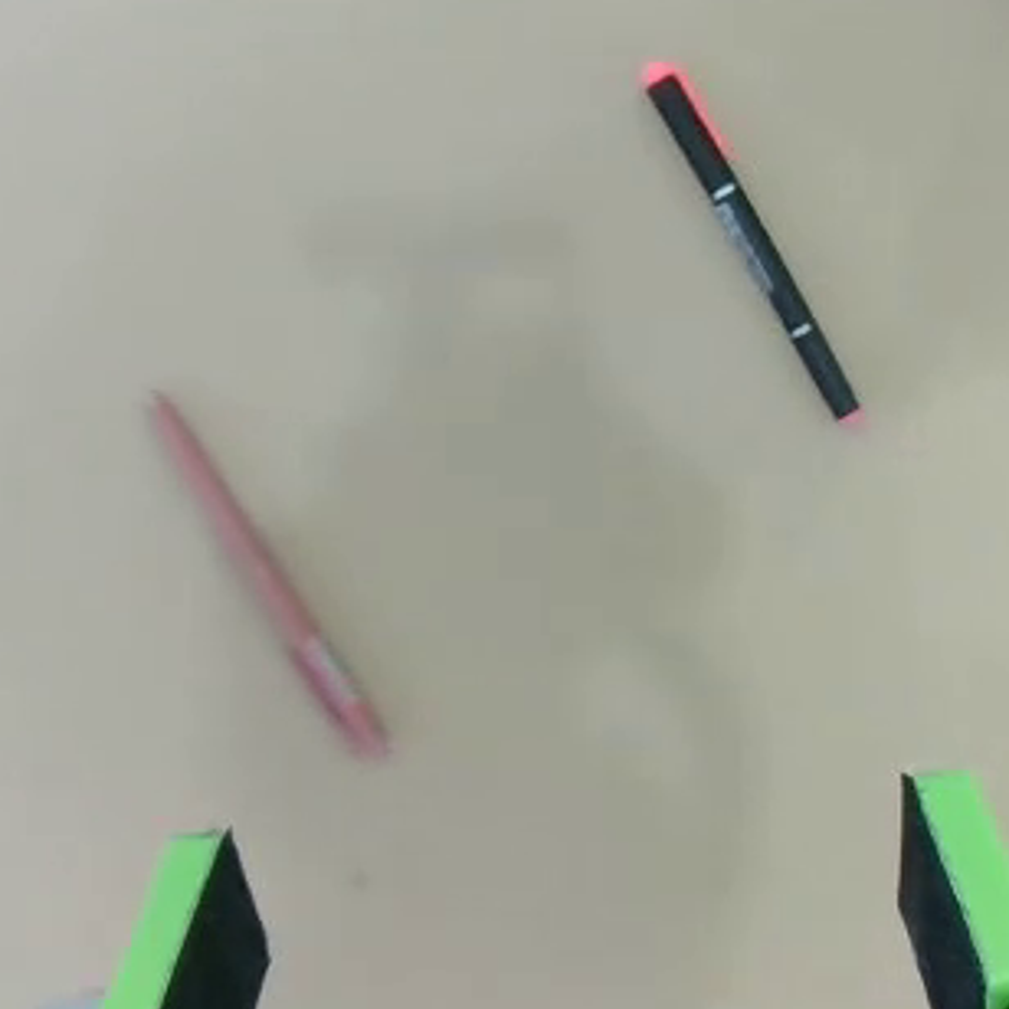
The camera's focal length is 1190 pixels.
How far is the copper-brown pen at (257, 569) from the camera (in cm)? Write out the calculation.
Actual size ≈ 14.2 cm
Edge pixels: (152, 404), (376, 754)
Size in pixels = √((376 - 152)² + (754 - 404)²) = 416 px
Depth = focal length × actual size / size in pixels = 1190 × 14.2 / 416 = 40.6 cm
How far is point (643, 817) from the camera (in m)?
0.408
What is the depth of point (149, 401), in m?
0.389
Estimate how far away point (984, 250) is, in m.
0.393
